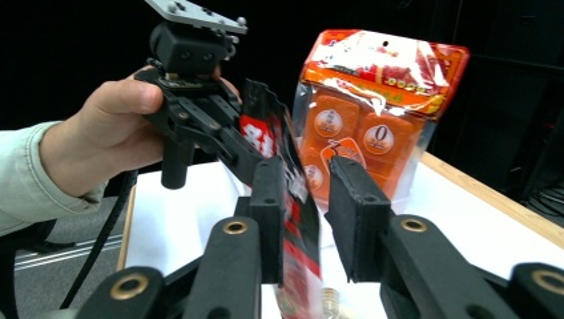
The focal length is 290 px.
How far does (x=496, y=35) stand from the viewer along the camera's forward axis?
127.1cm

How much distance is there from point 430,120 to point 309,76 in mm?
162

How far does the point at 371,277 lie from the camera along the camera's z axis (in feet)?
0.268

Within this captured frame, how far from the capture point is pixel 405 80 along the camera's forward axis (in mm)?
350

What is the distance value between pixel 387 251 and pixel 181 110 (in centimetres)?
17.3

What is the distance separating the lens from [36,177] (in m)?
0.261

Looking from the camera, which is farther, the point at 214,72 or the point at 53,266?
the point at 53,266

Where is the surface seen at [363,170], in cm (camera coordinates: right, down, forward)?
(2.7, 0.4, 9.4)

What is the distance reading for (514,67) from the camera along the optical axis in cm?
102.1

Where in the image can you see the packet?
(293, 219)

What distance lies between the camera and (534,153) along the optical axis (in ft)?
4.381

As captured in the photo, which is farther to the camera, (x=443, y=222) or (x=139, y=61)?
(x=139, y=61)

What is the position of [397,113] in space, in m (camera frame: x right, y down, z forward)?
(0.141, -0.056, 0.352)

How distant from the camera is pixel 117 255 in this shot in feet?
4.042

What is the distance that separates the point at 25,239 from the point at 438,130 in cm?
161.9

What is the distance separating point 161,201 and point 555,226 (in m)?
0.582

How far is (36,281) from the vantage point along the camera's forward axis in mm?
1140

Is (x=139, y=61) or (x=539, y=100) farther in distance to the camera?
(x=539, y=100)
